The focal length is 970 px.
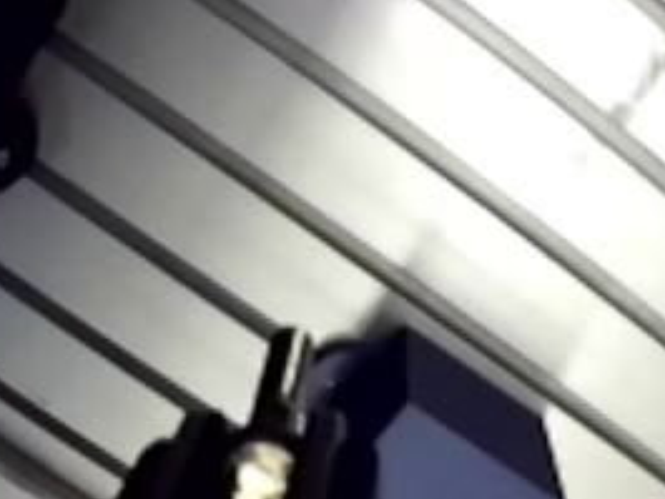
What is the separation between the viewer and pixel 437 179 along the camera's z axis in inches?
14.70

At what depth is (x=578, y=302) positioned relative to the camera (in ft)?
1.262

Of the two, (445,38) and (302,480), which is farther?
(445,38)

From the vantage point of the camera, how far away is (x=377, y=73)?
1.189 feet

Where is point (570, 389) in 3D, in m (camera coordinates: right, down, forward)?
(0.103, 0.060, 0.404)

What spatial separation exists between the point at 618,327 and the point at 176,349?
0.186m

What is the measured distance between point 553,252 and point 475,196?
0.135ft

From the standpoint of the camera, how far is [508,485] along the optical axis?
0.335 meters

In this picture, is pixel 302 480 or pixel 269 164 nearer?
pixel 302 480

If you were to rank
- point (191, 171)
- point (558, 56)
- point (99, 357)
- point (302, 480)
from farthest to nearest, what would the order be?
point (99, 357) > point (191, 171) > point (558, 56) > point (302, 480)

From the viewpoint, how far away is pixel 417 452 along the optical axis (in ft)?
1.087

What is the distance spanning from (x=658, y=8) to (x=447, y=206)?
0.116 metres

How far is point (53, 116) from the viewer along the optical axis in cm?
37.6

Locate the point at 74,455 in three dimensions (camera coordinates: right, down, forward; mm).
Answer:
(-121, 93, 428)

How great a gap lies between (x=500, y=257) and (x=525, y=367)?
0.183ft

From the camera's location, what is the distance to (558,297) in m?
0.384

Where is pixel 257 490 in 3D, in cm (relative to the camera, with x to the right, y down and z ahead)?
(-1.4, 4.3, 17.0)

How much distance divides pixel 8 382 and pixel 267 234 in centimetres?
14.0

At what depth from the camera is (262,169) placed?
0.377 m

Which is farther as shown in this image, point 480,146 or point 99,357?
point 99,357

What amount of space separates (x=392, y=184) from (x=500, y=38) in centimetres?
7.1

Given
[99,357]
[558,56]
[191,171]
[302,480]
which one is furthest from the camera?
[99,357]

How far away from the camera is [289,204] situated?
388 mm
